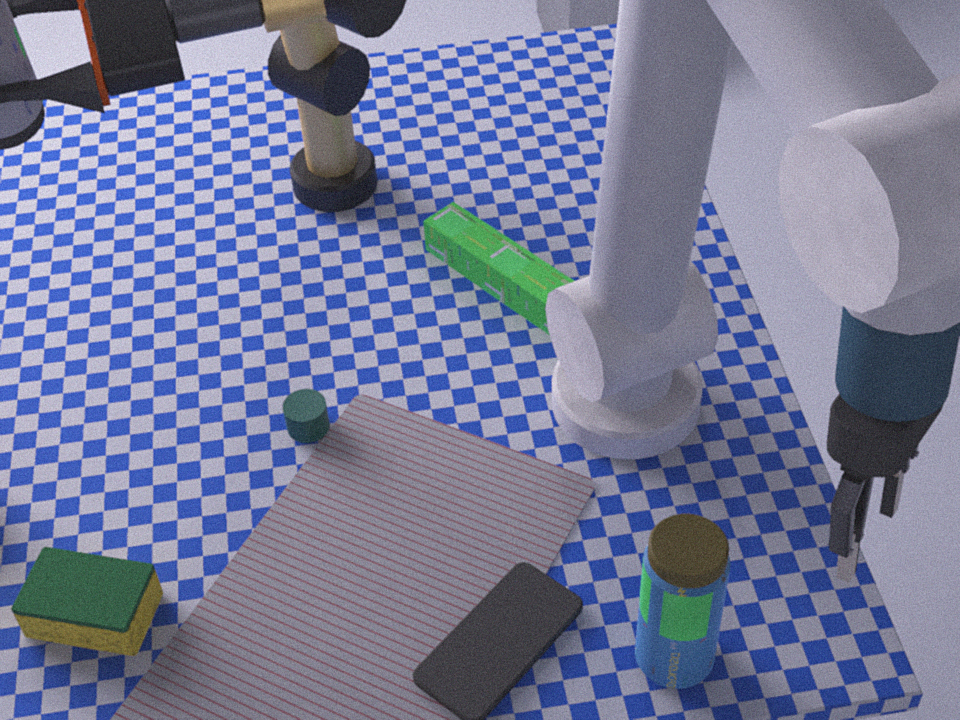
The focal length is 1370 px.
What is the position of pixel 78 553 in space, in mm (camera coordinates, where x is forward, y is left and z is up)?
(1110, 325, -156)

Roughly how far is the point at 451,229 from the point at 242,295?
0.718 ft

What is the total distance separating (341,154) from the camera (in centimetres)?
142.1

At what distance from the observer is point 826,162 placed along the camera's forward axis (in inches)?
27.86

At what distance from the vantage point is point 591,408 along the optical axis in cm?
120.5

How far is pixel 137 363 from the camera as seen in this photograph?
1.31m

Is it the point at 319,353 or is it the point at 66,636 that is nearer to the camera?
the point at 66,636

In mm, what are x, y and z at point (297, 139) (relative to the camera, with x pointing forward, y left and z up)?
(1541, 205, 247)

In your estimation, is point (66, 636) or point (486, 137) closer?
point (66, 636)

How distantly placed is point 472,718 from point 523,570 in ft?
0.46

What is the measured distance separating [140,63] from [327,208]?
17.05 inches

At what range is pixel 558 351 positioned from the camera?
1.20 m

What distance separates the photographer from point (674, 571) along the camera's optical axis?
37.30 inches

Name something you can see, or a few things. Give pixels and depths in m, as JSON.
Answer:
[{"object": "sponge", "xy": [88, 601], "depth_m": 1.078}, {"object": "box", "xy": [493, 262], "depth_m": 1.330}]

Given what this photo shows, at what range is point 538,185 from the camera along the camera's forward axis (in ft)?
4.83

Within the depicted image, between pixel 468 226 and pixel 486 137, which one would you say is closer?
pixel 468 226

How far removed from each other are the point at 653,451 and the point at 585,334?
0.14m

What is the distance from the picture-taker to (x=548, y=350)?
130.3 centimetres
